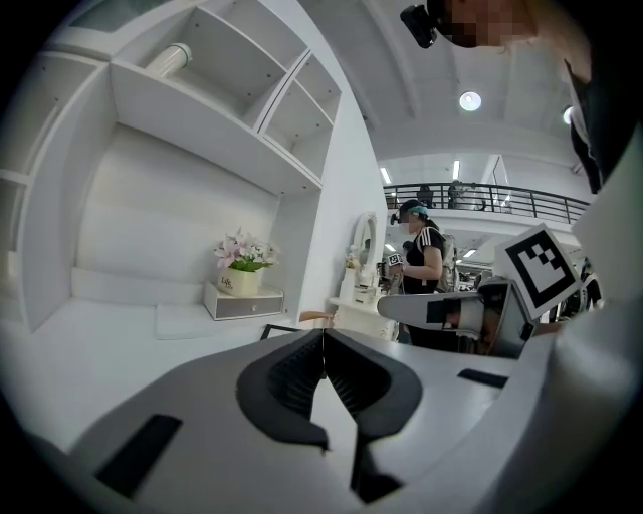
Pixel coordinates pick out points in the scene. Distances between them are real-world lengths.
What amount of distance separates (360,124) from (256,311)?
1.94 m

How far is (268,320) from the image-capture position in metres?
0.46

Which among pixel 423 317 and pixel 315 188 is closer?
pixel 423 317

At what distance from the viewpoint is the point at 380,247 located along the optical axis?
2.04m

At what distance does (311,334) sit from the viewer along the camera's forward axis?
0.10 meters

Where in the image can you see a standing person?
(420, 263)

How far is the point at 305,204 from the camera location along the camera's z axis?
561 mm

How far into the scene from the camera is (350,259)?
3.453 feet

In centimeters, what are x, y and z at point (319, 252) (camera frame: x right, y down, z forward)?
(-1.0, -2.3, 97.4)

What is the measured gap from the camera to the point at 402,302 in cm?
13.7

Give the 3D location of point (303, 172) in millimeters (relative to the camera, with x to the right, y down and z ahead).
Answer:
(-56, -269, 448)

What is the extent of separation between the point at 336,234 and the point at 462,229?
3.63 metres

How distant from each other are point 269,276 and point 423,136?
17.928 feet

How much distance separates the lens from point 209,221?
17.67 inches

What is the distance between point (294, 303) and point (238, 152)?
520mm

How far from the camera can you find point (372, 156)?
5.355 ft

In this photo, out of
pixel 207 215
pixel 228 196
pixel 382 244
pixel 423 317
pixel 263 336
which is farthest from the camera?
pixel 382 244

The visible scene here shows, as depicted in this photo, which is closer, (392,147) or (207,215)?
(207,215)
